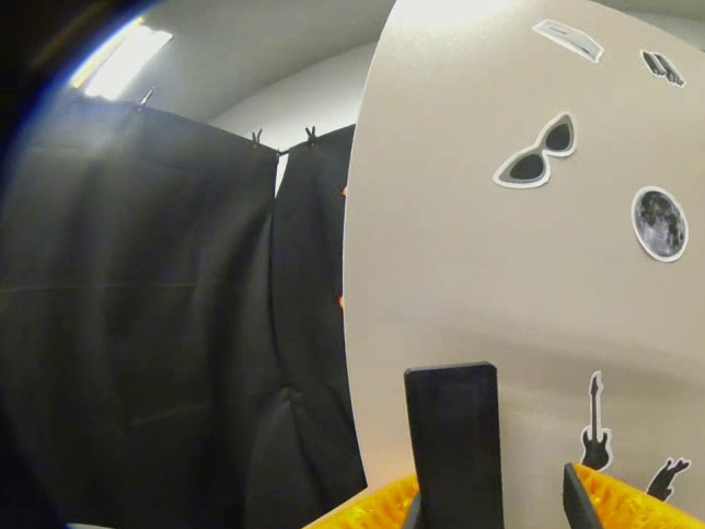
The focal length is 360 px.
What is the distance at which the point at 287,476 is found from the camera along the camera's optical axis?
0.857 m

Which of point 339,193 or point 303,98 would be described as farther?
point 303,98

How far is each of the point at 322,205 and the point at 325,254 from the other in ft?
0.528

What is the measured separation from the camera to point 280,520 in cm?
78.3

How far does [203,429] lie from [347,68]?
139.9 centimetres

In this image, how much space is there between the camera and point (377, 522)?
90 millimetres

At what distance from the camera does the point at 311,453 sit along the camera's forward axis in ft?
2.905

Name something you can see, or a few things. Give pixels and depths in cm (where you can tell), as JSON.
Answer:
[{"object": "pale grey-white room wall", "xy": [304, 93], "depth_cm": 124.1}, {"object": "black guitar sticker", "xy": [596, 427]}, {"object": "tall beige shoe cabinet door", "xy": [469, 241]}, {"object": "black rectangular bar handle", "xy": [455, 482]}, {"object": "round grey moon sticker", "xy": [660, 223]}, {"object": "bright ceiling light", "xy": [118, 60]}]

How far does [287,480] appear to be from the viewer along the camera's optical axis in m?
0.853

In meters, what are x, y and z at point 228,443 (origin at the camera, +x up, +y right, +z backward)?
(-0.515, -0.400, -0.852)

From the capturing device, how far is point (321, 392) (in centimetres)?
89.4

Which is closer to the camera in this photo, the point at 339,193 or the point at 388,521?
the point at 388,521

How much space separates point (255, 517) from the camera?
774 millimetres

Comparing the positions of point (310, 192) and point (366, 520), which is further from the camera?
point (310, 192)

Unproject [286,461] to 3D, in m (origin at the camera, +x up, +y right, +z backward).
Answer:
(-0.601, -0.244, -0.876)

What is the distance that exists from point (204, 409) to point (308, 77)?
1344 millimetres

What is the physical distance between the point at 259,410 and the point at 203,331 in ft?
0.957

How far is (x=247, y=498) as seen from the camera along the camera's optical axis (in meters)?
0.805
